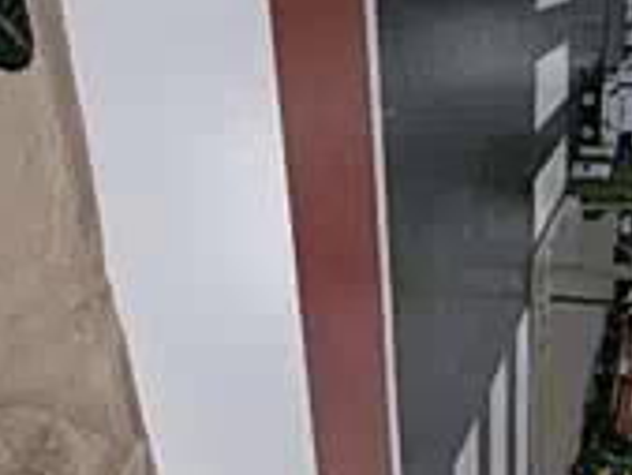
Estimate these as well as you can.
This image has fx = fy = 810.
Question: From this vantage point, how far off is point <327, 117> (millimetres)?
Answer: 2739mm

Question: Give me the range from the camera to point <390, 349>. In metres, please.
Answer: 3.421m

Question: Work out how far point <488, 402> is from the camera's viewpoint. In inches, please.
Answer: 209.4in

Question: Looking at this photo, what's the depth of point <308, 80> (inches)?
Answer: 102.6in

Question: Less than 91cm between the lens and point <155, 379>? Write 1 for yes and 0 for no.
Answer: 1

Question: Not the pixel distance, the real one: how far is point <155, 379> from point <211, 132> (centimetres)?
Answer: 14.1cm

